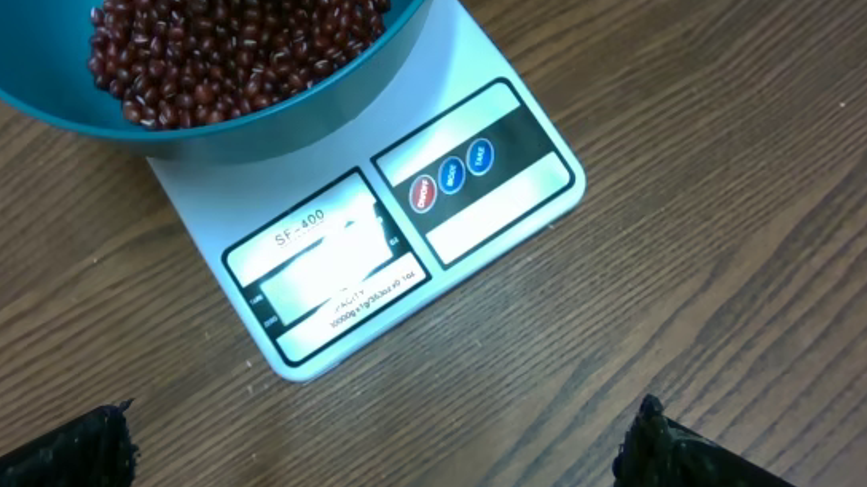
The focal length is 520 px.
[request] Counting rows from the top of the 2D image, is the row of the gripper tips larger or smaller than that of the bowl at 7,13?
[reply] The row number is larger for the gripper tips.
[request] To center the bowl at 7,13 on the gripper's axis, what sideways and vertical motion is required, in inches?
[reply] Go 5.1 inches left and 2.7 inches up.
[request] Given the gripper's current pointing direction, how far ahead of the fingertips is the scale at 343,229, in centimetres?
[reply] About 12.4 centimetres along the axis.
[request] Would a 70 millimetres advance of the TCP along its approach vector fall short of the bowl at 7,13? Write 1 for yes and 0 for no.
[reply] 1
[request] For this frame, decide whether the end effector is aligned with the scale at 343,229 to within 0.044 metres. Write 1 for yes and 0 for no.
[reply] 1
